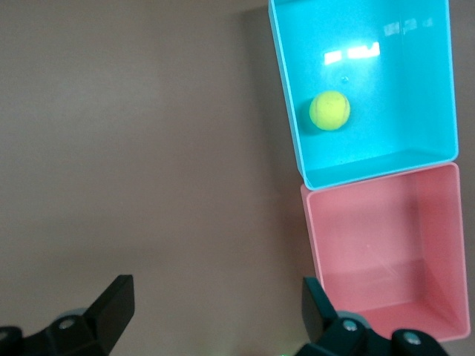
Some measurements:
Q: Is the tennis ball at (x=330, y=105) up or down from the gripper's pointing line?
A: Up
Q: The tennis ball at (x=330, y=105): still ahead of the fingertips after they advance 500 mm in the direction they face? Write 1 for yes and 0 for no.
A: 0
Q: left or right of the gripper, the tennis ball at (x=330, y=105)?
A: Right
